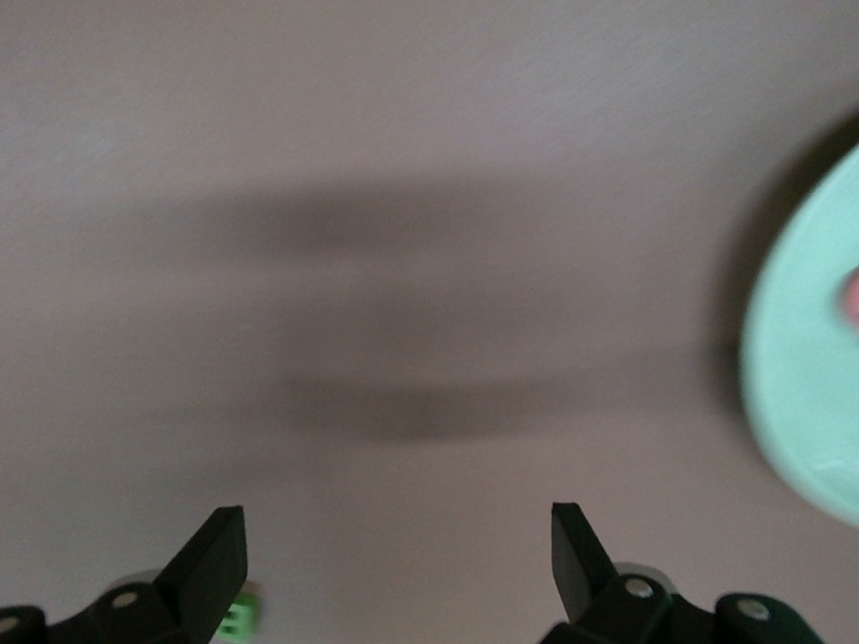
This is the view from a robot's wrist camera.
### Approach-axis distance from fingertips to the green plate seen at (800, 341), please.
About 0.06 m

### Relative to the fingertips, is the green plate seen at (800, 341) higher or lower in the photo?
Higher

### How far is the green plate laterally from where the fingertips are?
0.17 m right

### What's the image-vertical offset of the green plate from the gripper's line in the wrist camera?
0.05 m up

